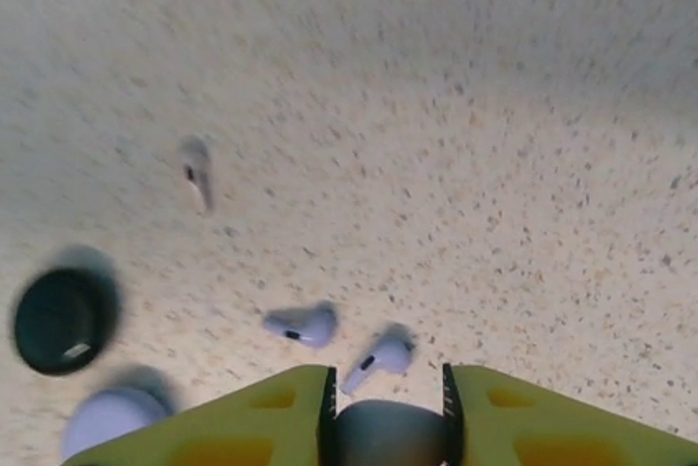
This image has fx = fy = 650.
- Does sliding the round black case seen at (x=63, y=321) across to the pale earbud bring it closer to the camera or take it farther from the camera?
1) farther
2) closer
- 2
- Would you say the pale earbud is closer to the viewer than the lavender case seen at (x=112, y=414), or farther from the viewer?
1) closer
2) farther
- 1
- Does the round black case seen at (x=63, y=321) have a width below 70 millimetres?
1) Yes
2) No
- 1
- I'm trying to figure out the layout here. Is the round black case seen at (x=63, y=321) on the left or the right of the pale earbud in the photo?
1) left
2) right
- 1
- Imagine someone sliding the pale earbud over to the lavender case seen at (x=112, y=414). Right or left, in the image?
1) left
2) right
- 1
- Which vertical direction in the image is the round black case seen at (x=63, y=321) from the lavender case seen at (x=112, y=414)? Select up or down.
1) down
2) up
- 2
